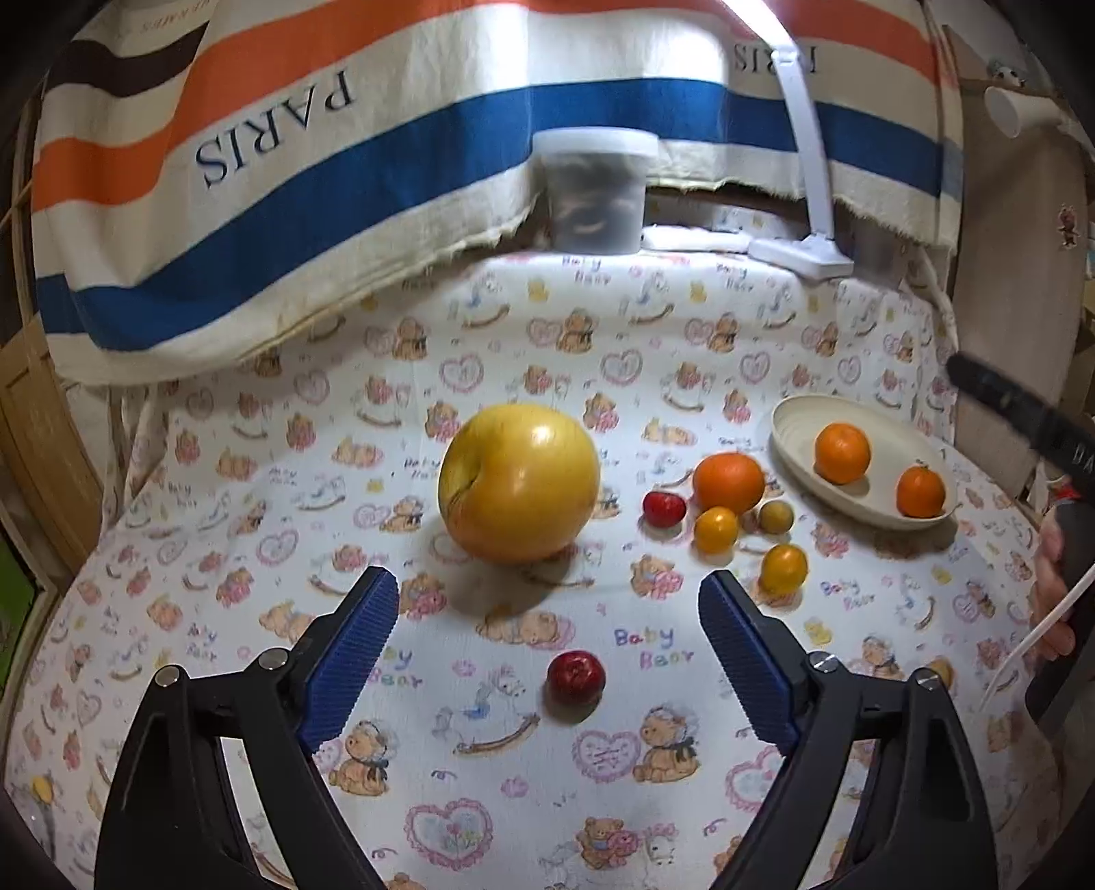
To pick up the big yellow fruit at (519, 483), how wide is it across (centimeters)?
Around 8.4 cm
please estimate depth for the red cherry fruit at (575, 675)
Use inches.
Around 6.3 in
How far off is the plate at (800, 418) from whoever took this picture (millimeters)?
Around 348 mm
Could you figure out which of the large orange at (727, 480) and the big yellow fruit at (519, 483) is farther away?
The large orange
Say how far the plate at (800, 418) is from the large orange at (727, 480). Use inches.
Around 6.9 in
